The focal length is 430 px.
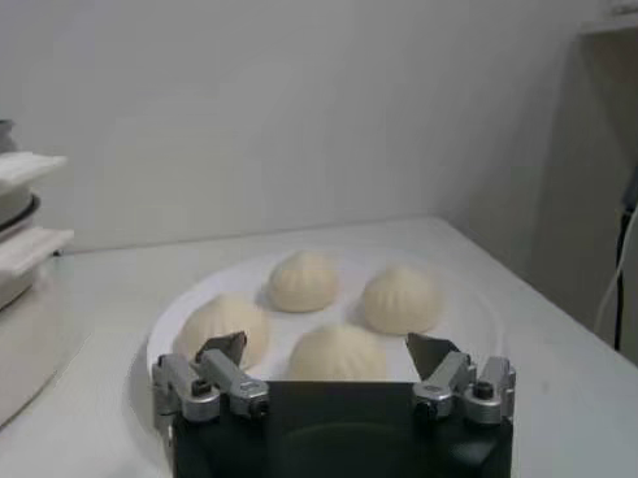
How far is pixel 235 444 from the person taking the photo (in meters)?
0.128

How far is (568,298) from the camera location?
2.782ft

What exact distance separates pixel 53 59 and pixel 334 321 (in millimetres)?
504

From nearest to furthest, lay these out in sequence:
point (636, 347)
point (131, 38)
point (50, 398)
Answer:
point (50, 398)
point (131, 38)
point (636, 347)

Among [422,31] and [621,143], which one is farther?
[621,143]

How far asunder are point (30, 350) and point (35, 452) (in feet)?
0.266

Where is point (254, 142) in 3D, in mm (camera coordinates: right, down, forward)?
(-97, -144, 631)

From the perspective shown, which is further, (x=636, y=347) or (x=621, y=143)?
(x=636, y=347)

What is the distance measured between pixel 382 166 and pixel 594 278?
50.2 centimetres

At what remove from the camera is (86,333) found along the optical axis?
43.7 centimetres

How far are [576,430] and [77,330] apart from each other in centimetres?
46.8

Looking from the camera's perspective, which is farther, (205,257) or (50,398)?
(205,257)

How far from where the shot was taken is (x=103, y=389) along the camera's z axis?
0.362 m

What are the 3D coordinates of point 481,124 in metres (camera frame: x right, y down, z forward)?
(0.256, -0.181, 0.677)

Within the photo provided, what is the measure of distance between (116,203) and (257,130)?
24.2 centimetres

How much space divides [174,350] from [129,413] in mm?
65

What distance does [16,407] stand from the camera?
333 mm

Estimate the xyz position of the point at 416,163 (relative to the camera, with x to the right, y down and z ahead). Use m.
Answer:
(0.155, -0.121, 0.685)

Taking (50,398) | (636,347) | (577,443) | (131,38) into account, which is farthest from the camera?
(636,347)

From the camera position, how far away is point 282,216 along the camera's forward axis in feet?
2.242

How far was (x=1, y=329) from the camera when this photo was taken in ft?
1.030

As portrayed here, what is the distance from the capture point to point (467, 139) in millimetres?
683

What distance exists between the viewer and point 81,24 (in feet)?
1.778
